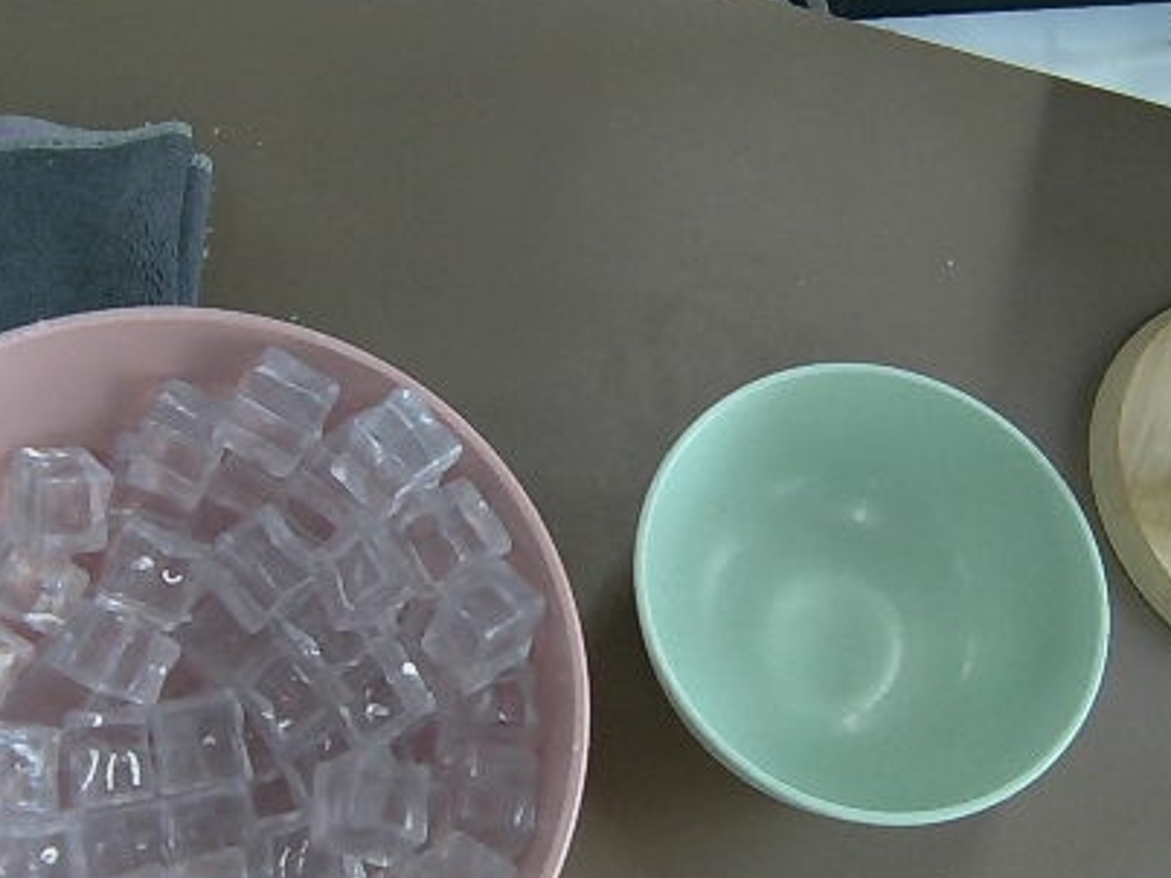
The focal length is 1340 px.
Is the mint-green bowl more than 5cm wide, edge to edge? (yes/no) yes
